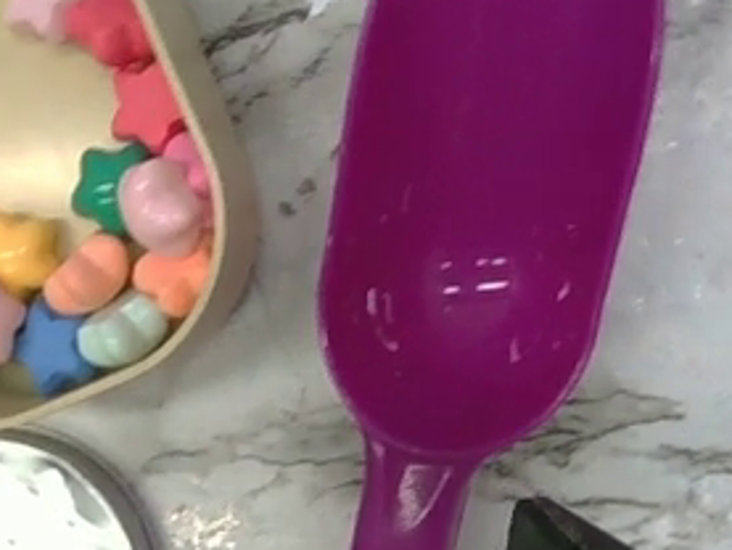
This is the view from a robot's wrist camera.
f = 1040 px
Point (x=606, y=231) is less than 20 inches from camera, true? Yes.
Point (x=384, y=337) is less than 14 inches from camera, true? Yes.
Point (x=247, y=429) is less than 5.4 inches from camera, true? No.
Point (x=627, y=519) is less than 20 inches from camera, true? Yes.
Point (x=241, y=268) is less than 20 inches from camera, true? Yes.
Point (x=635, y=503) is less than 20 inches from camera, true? Yes.
